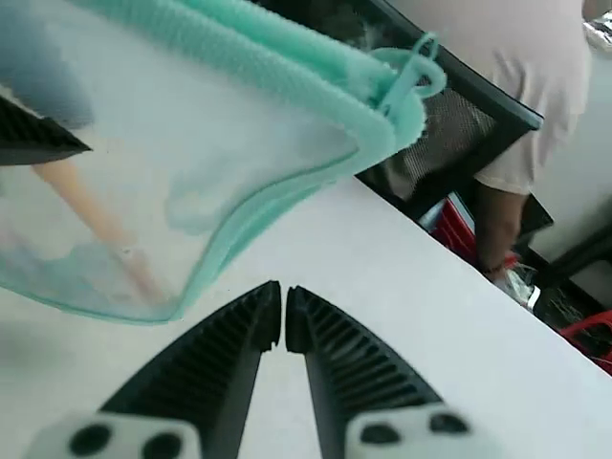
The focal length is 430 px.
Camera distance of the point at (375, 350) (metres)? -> Somewhere near 0.100 m.
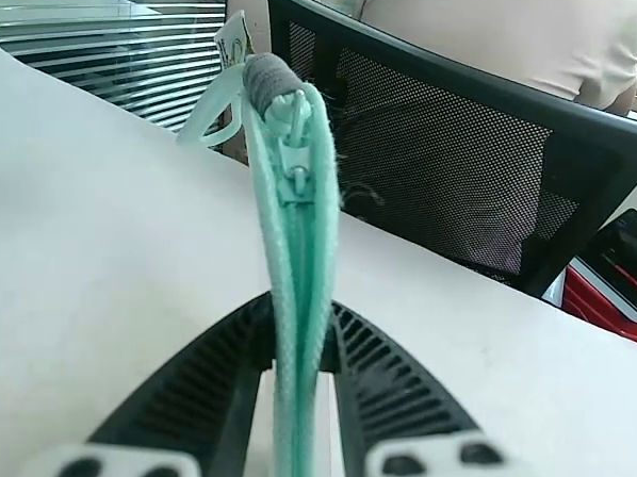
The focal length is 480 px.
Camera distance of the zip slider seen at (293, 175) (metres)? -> Somewhere near 0.127 m.
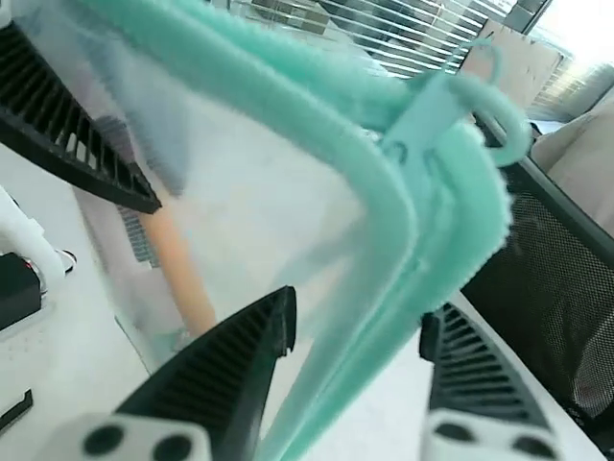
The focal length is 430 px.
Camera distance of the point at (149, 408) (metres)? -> Somewhere near 0.080 m.
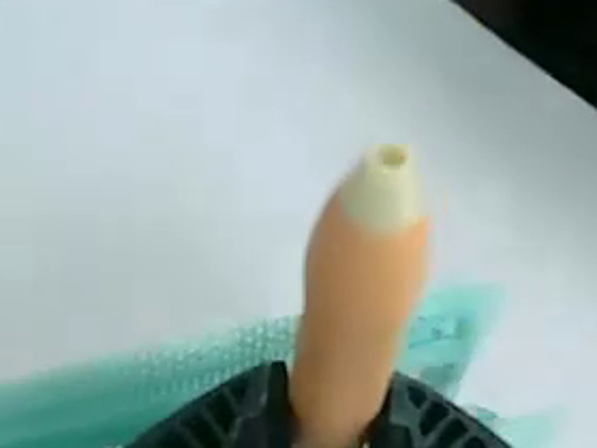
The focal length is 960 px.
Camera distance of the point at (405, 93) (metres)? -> Somewhere near 0.447 m.
